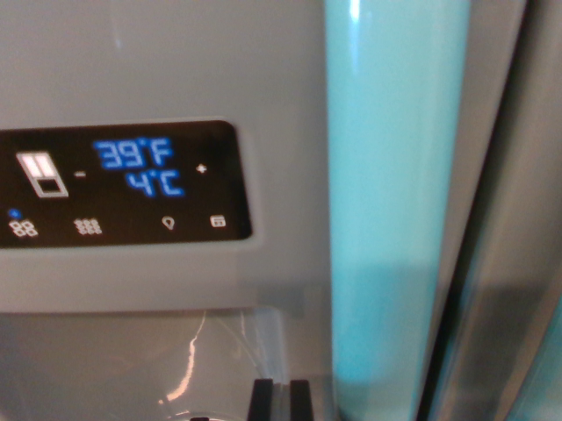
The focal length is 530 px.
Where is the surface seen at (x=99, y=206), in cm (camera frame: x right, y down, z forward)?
(-4.6, -0.2, 13.3)

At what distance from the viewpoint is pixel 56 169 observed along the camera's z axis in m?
0.127

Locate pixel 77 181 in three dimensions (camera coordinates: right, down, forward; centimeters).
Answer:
(-4.9, -0.8, 12.8)

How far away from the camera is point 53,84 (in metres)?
0.114

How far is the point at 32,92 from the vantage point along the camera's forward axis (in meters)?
0.115

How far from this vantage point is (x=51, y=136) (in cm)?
12.1

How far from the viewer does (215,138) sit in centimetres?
12.0

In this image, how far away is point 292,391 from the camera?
13.7 cm

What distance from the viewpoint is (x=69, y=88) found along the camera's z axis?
114 mm

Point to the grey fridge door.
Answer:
(176, 61)

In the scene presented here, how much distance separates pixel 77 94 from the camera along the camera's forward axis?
0.115 meters
